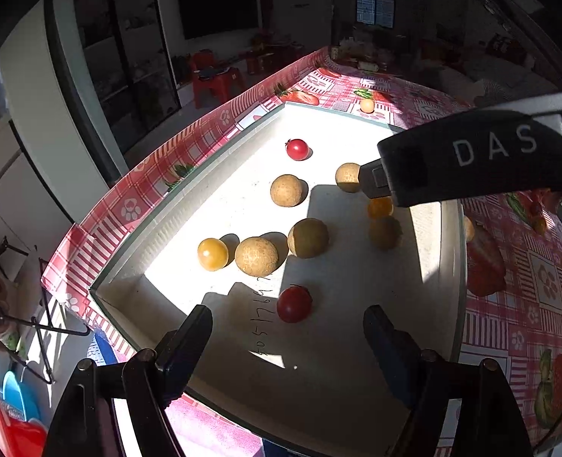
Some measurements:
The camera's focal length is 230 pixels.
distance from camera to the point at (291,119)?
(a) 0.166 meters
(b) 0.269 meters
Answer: b
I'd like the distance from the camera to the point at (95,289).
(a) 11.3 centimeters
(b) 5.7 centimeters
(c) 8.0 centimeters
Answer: a
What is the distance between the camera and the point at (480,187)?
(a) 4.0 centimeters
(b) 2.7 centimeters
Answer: a
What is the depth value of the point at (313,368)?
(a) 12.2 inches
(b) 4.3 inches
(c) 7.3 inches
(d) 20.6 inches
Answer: b
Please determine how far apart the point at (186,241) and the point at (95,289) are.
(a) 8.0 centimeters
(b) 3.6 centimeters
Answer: a
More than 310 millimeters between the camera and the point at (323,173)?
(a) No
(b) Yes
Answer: a
